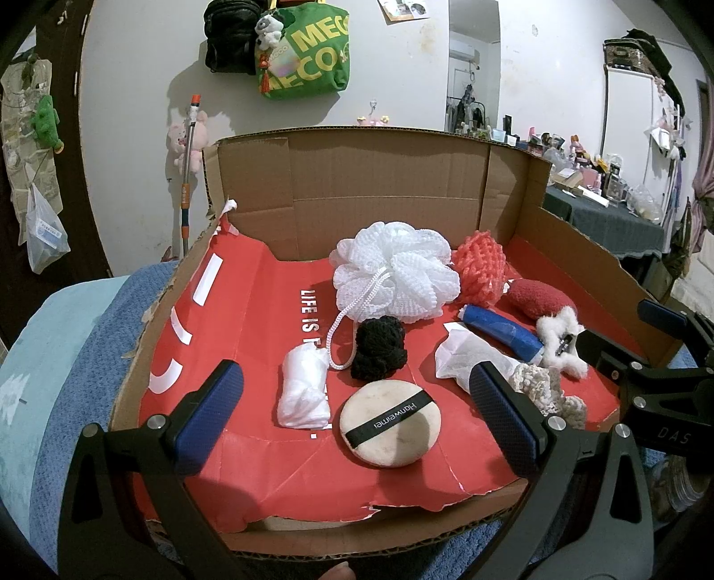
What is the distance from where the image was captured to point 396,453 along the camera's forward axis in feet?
0.383

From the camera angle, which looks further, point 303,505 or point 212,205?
point 212,205

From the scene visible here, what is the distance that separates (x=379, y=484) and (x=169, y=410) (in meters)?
0.112

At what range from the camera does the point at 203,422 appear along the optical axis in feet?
0.235

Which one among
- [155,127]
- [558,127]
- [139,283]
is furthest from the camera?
[558,127]

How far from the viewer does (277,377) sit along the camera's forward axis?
166mm

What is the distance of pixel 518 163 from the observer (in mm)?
265

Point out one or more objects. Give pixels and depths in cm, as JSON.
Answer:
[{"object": "cardboard box", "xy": [384, 179], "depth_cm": 26.0}]

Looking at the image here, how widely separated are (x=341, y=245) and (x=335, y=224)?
3.13 inches

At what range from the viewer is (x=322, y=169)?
9.66 inches

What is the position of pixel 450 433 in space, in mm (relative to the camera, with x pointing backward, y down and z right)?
(-133, 85, 54)

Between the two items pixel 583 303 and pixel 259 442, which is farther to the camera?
pixel 583 303

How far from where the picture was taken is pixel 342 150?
23.8cm

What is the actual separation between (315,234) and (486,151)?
21.1cm

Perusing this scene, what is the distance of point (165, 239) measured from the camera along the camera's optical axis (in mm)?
1079

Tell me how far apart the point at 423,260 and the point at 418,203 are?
122 millimetres

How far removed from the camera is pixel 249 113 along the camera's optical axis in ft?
2.874

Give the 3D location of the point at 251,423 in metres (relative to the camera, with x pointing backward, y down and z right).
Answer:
(-0.133, 0.078, -0.057)
